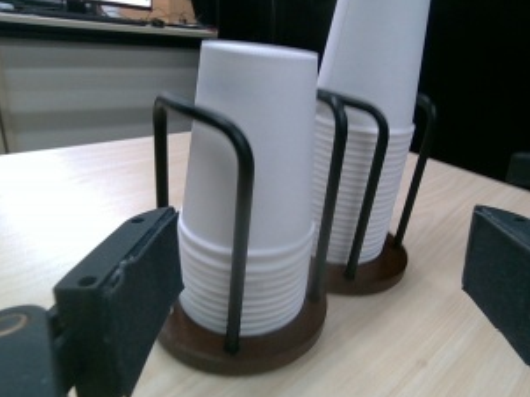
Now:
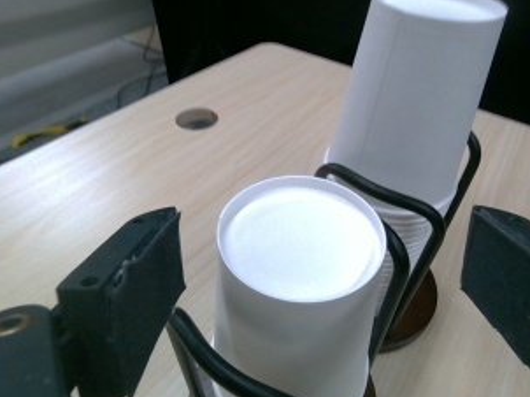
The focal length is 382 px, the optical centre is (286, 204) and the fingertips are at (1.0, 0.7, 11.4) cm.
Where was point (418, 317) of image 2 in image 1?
[384, 273]
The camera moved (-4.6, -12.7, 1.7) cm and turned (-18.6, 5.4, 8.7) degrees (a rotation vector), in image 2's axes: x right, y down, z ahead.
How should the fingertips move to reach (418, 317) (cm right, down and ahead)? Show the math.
Same point in image 1: (384, 273)
Lens distortion: small
Without the rotation = (384, 273) rotated by (18.6, -5.4, -8.7) degrees = (346, 135)
Parallax in y = 135 − 317 = -182 px
Pixels from centre = 135 − 204 = -69 px
Depth = (focal length × move down − pixels from centre × move ahead) ÷ parallax = (382 × (-12.7) − (-69) × 1.7) ÷ (-182) = (-4851.4 − (-117.3)) ÷ (-182) = -4734.1 ÷ (-182) = 26.0 cm
Right of the camera = (x − centre x) × depth ÷ focal length = (418 − 286) × 26.0 ÷ 382 = 9.0 cm
Down from the camera = (y − centre y) × depth ÷ focal length = (317 − 204) × 26.0 ÷ 382 = 7.7 cm
From the fingertips = (right, down, depth) − fingertips = (9.0, 7.7, 26.0) − (1.0, 0.7, 11.4) = (8.0, 7.0, 14.6) cm
Between the fingers? no
